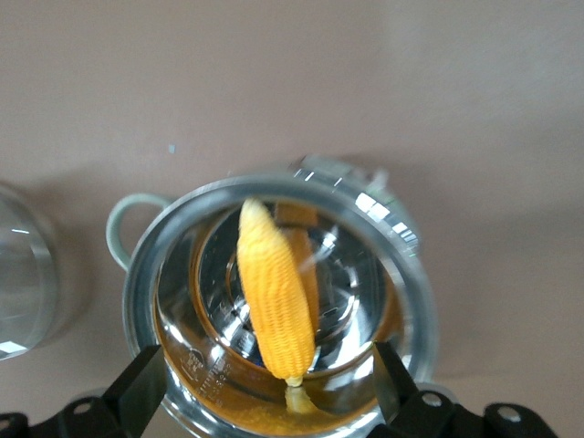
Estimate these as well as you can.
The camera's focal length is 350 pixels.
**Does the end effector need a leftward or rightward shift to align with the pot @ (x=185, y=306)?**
I'd say left.

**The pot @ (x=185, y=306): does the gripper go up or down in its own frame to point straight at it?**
Move the gripper down.

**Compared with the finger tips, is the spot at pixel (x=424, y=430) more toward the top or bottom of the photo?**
The spot at pixel (x=424, y=430) is nearer the bottom of the photo than the finger tips.

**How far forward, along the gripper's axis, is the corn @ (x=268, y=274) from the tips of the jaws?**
10.5 cm in the pointing direction.

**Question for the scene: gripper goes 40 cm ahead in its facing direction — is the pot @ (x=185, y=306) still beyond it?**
nope

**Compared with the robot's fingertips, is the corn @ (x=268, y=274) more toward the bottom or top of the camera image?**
The corn @ (x=268, y=274) is closer to the top edge than the robot's fingertips.

